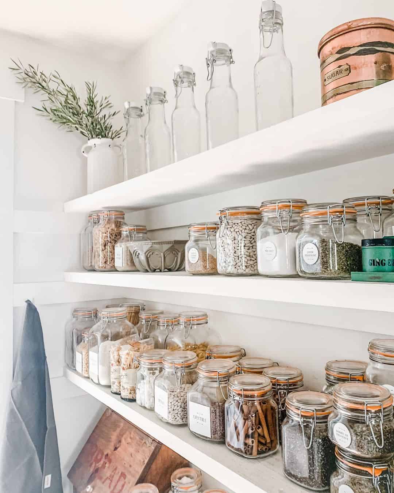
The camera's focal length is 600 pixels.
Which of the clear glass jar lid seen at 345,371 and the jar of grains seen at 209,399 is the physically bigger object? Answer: the jar of grains
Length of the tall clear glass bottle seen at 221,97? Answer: 22.6cm
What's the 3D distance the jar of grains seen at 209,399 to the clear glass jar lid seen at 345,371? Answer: 28.9cm
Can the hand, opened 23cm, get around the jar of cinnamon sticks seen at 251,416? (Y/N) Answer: Y
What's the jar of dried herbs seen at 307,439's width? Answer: 8.6cm
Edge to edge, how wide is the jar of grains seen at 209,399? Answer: 8.1cm
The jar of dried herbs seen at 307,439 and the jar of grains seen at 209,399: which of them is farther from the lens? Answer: the jar of grains
